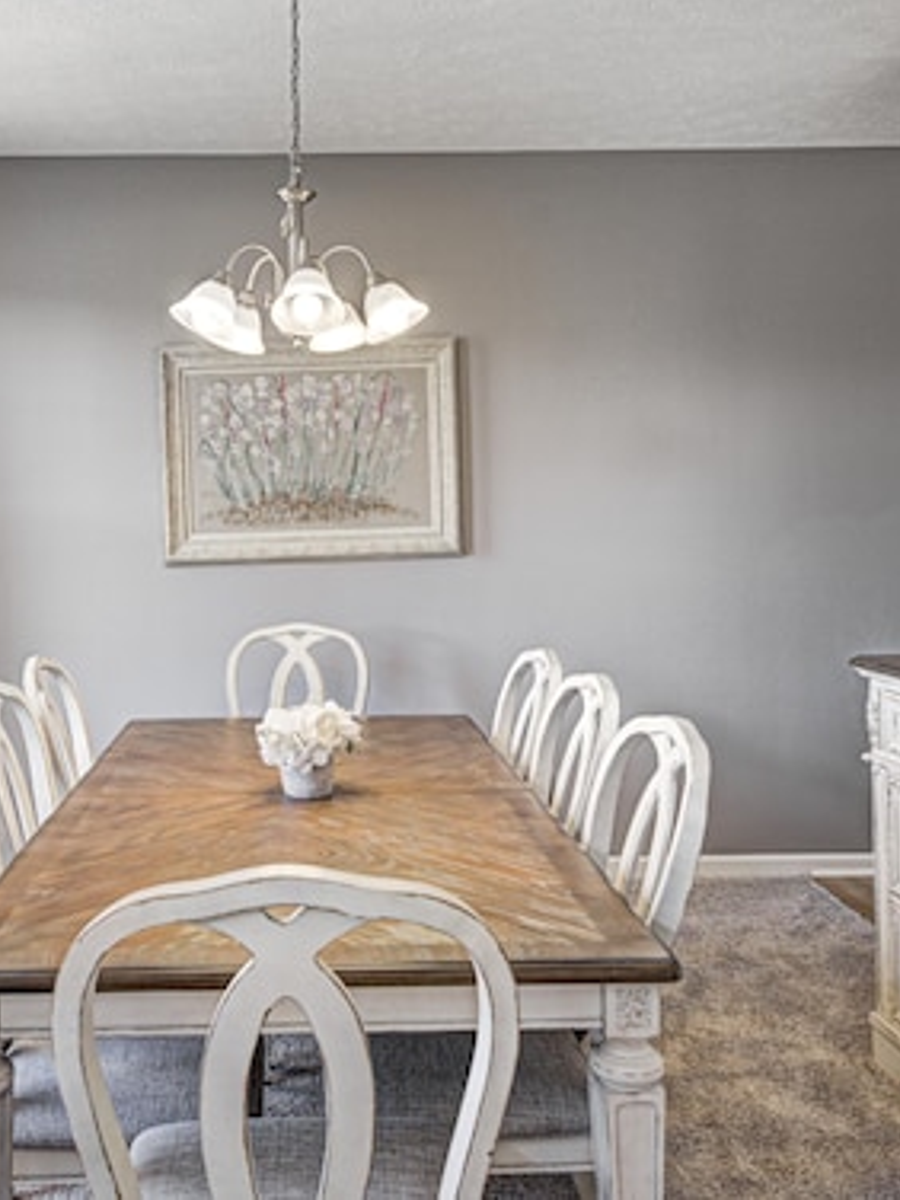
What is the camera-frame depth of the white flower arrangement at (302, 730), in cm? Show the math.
Opposite edges: (257, 742), (362, 727)
Actual size parallel to the image plane ~ 22.1 cm
Apparent size = sqrt((362 - 257)**2 + (742 - 727)**2) = 106 px
Focal length ~ 1130 px
Depth = focal length * actual size / apparent size = 1130 * 22.1 / 106 = 235.6 cm
